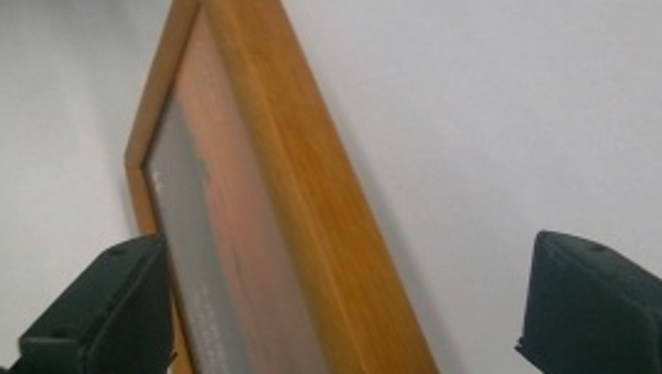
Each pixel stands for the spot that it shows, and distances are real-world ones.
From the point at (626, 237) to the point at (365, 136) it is 13.3 cm.
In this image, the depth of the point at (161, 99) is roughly 20.3 cm.
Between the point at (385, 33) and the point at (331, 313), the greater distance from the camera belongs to the point at (385, 33).
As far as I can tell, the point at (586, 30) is 32.1 cm from the camera.
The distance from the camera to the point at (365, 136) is 27.5 cm.
